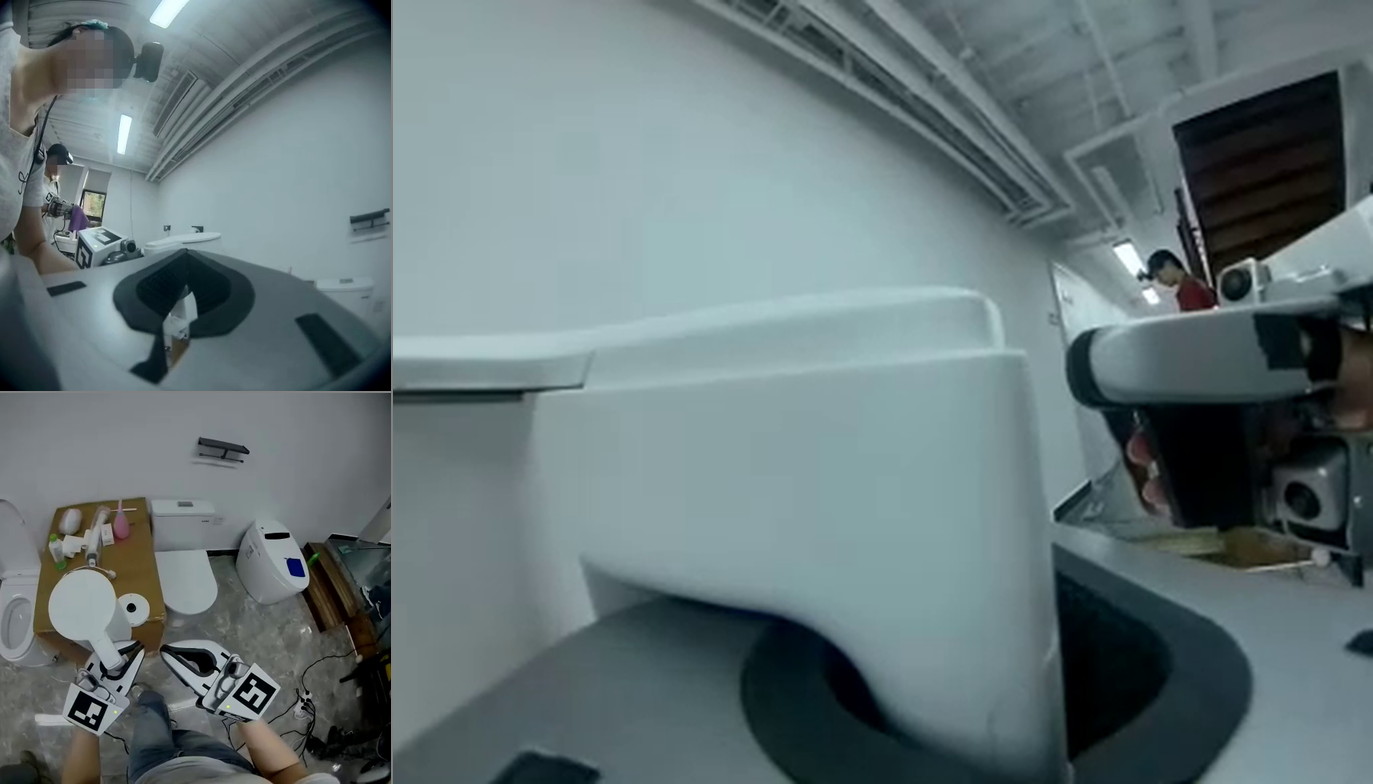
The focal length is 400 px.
What's the as-the-crow-flies distance from the spot at column 955, row 200 to the spot at column 1068, row 106, in m?
About 0.92 m apart.

Please report the distance between the lens and the spot at column 1278, row 224. Use m.
The depth is 1.93 m.

does the camera sit more than 4 m from the spot at column 1068, row 106
No

I want to know how far the spot at column 1124, row 3 is from the camera. Use m.
It's about 1.14 m away.

Which is the far one, the spot at column 1290, row 114 or the spot at column 1049, row 253?
The spot at column 1049, row 253 is further away.

How far from the spot at column 1124, row 3 is the spot at column 1290, row 114, in m?
Just about 1.51 m.

Given 3 m, is the spot at column 955, row 200 nearer the camera than that?
Yes

